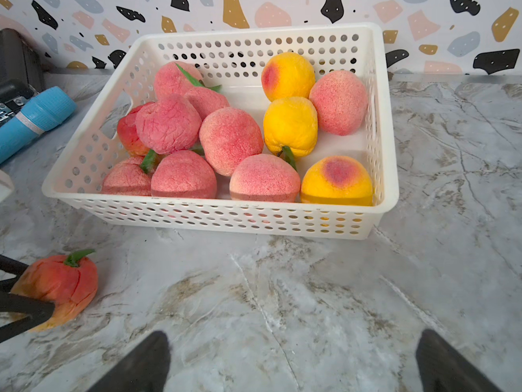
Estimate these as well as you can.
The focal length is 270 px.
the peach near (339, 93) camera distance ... 302 millimetres
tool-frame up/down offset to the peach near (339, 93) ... Up: 47 millimetres
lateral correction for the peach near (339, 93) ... Right
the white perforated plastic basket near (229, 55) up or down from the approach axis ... Up
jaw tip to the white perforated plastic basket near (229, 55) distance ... 389 millimetres
